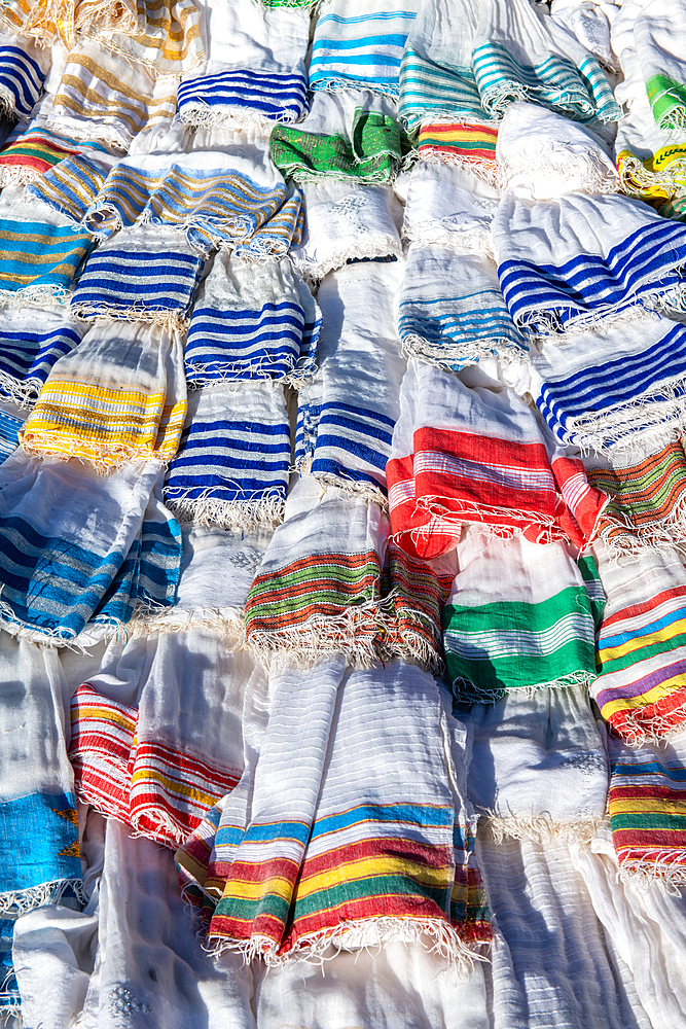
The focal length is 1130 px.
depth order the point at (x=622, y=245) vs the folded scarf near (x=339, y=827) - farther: point at (x=622, y=245)
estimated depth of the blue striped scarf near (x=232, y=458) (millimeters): 1624
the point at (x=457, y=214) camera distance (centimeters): 179.5
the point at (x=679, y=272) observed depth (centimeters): 155.5
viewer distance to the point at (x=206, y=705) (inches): 56.7
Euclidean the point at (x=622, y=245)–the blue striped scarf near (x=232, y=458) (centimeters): 63.9
